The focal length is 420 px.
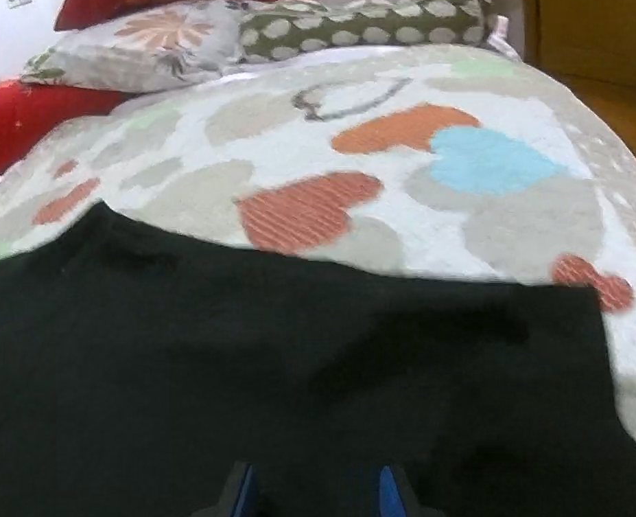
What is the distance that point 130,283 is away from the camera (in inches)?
8.69

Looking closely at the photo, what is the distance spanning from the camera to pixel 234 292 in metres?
0.20

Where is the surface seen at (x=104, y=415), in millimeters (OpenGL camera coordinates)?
(-91, -62, -153)

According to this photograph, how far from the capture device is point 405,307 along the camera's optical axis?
157 mm

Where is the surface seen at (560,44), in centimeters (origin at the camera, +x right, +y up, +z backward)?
(148.2, 146.9, -213.3)

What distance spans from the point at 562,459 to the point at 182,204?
0.942ft

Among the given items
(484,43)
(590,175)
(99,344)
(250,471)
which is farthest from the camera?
(484,43)

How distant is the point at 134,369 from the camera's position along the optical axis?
17.0 cm

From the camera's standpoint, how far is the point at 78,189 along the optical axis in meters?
0.42

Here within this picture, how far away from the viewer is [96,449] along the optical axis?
0.461 ft

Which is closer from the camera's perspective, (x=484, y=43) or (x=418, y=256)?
(x=418, y=256)

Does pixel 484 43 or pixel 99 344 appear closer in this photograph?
pixel 99 344

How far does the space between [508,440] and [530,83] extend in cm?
43.2

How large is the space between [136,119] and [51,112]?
12.00 inches

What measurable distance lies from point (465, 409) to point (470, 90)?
1.141ft

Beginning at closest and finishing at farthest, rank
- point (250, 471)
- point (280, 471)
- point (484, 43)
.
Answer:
1. point (250, 471)
2. point (280, 471)
3. point (484, 43)

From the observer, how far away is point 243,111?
45.1 centimetres

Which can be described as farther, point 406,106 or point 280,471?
point 406,106

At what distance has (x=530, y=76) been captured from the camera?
443mm

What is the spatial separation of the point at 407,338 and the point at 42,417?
16.7 cm

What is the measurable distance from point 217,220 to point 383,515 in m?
0.21

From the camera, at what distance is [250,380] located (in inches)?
6.05

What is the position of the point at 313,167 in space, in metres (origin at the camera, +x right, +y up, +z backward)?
(-0.003, 0.066, -0.301)
